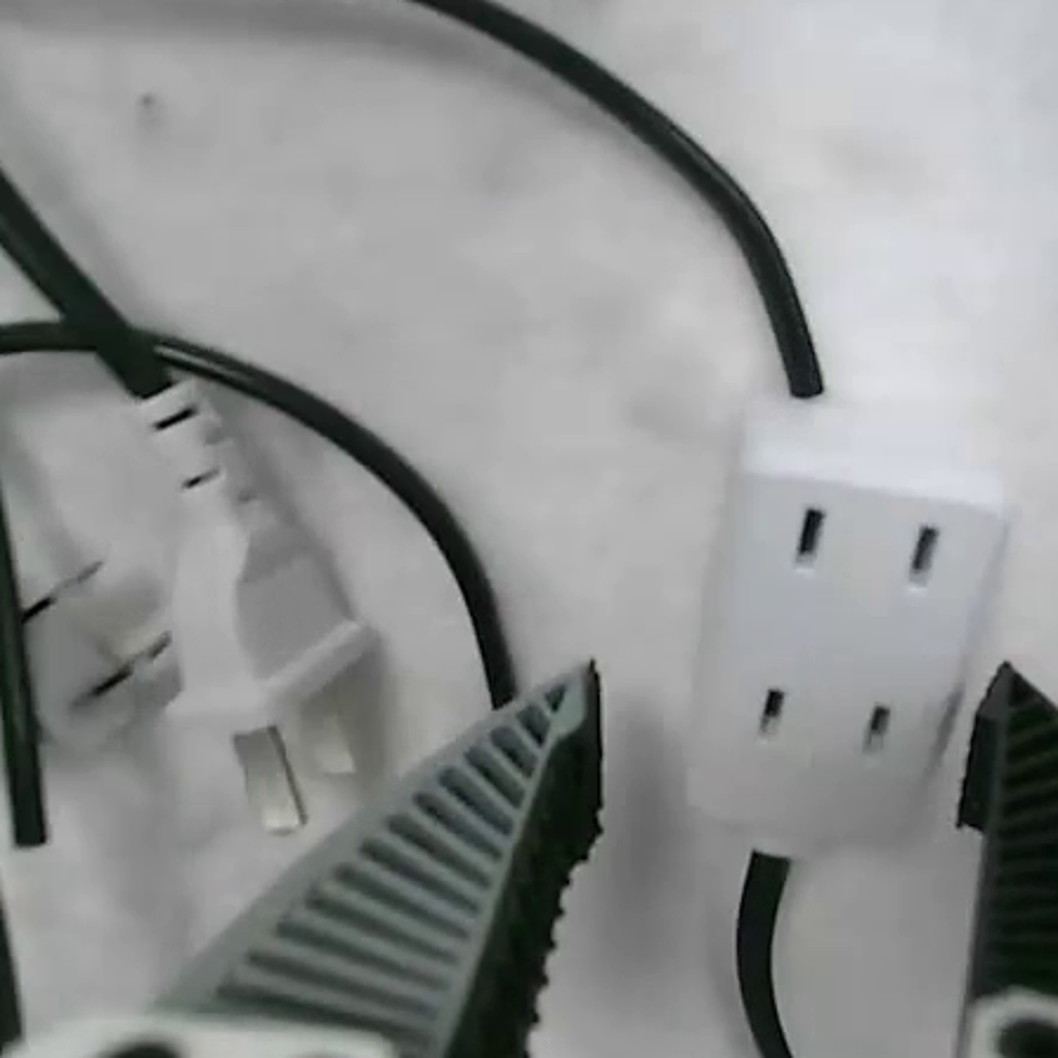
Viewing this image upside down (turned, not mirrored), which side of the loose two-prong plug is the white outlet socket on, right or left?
Left
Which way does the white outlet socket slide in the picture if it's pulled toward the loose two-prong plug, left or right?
Left
